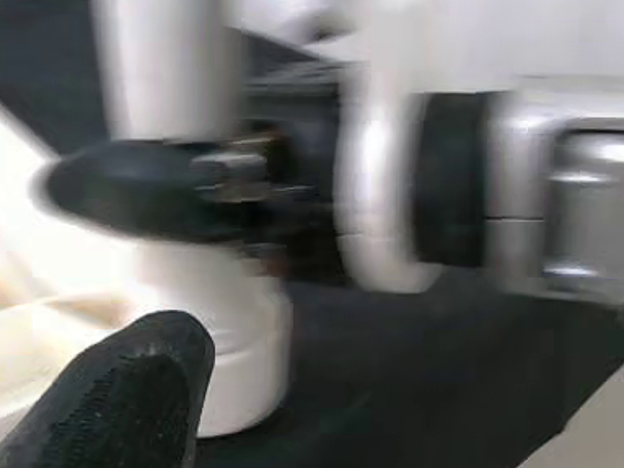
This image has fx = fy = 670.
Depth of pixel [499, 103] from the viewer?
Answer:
I'd say 0.157 metres.
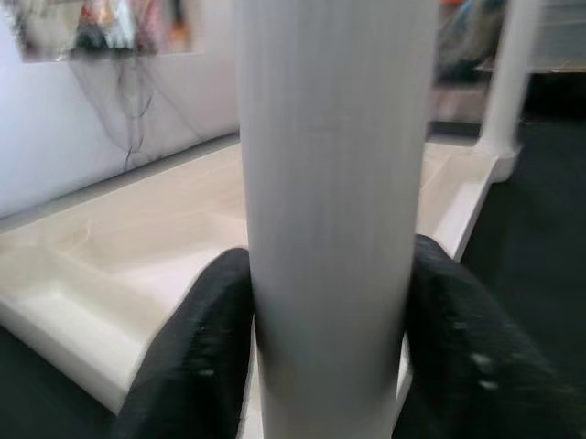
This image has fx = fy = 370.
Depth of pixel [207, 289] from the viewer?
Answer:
I'd say 0.072 metres.
